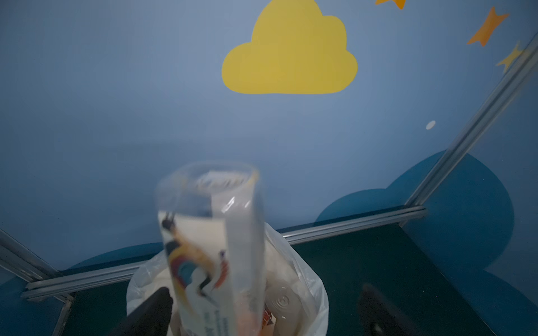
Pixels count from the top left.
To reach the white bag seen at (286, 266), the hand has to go right.
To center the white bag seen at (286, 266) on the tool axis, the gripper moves 34 mm to the right and 176 mm down.
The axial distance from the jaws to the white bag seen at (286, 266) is 151 mm.
